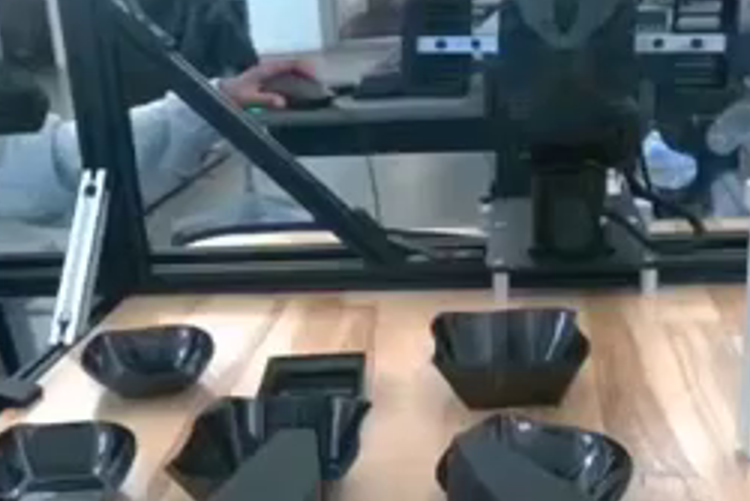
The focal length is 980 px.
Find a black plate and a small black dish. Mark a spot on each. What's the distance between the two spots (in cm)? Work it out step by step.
Black plate: at (148, 361), depth ≈ 63.7 cm
Small black dish: at (46, 469), depth ≈ 51.5 cm
Offset across the image ≈ 6.2 cm
Depth offset = 63.7 − 51.5 = 12.2 cm
Total distance = √(offset across the image² + depth offset²) = √(6.2² + 12.2²) = 13.7 cm
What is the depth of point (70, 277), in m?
0.756
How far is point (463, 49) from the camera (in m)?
0.590
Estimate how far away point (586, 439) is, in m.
0.452
